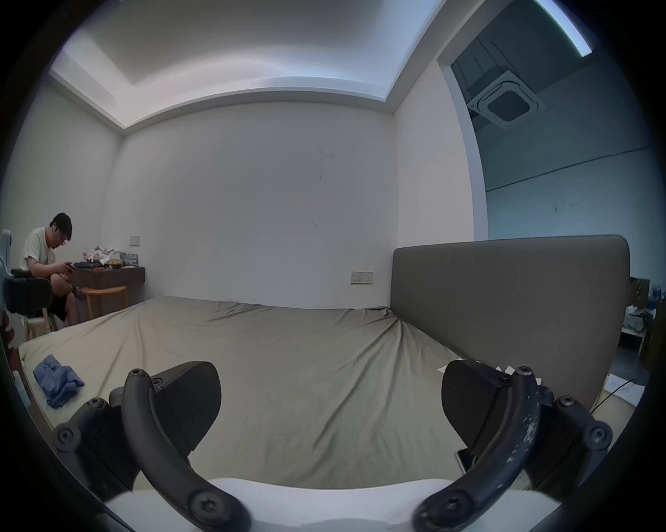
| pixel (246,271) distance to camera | 1.44 meters. |
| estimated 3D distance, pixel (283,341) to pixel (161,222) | 1.58 meters. |
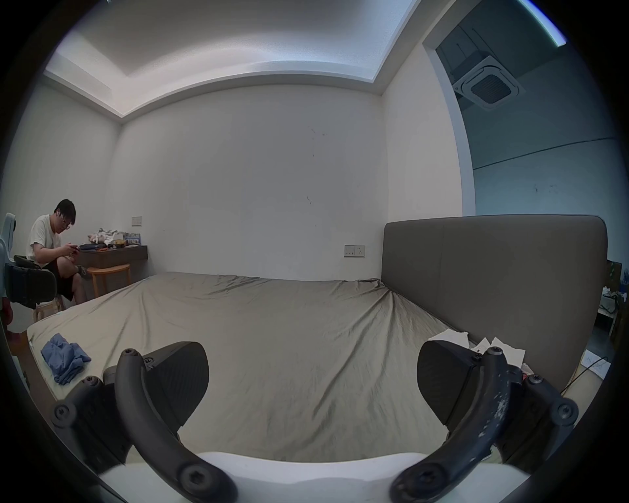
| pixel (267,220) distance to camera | 1.46 meters. |
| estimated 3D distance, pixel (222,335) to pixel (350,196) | 1.33 meters. |
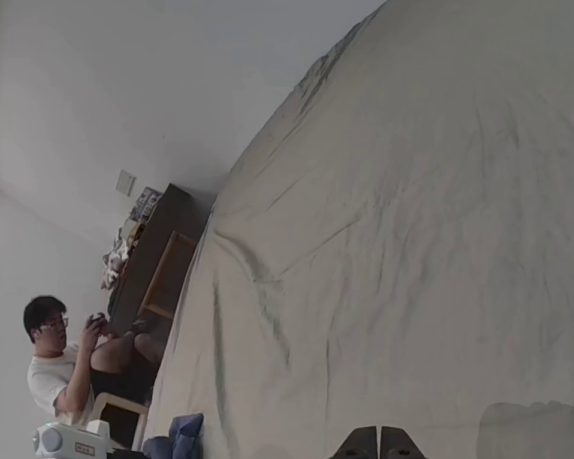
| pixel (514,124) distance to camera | 0.23 meters. |
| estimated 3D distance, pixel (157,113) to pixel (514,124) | 1.66 meters. |
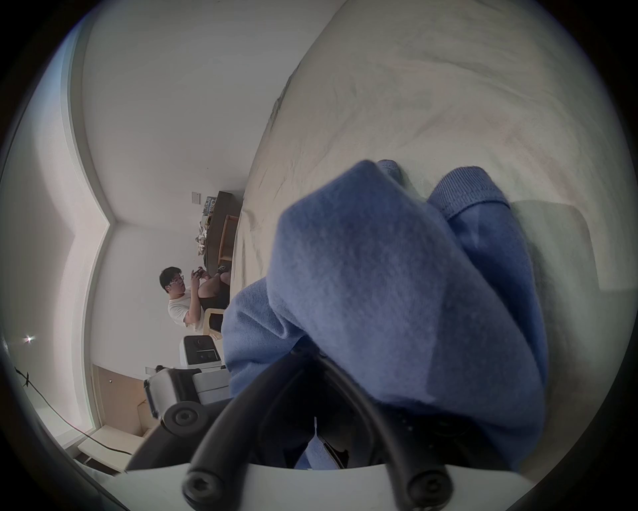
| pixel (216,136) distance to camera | 1.13 meters. |
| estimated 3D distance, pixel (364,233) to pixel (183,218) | 2.50 meters. |
